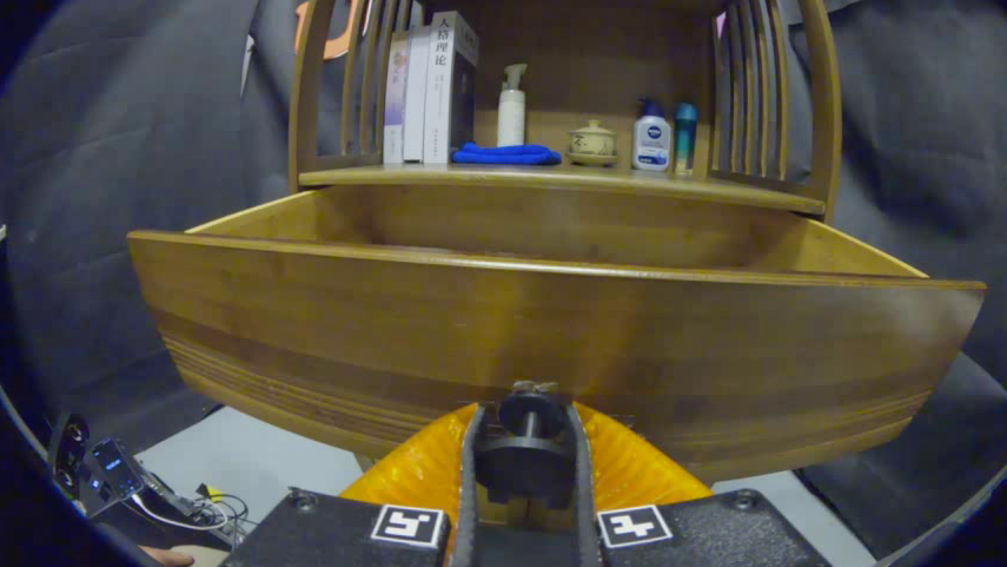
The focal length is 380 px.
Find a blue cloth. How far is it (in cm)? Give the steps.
Location: (519, 155)
Edges: (456, 152), (560, 156)
Apparent span = √((560 − 456)² + (156 − 152)²) = 104 px
Actual span ≈ 14.7 cm
Depth = focal length × actual span / apparent span = 380 × 14.7 / 104 = 53.7 cm
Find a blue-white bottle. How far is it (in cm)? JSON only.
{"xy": [650, 131], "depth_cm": 57.2}
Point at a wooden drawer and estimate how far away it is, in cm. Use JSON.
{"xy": [358, 304], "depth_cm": 14.9}
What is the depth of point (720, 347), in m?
0.141
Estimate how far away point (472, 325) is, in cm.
14.7
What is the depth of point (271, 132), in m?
0.887
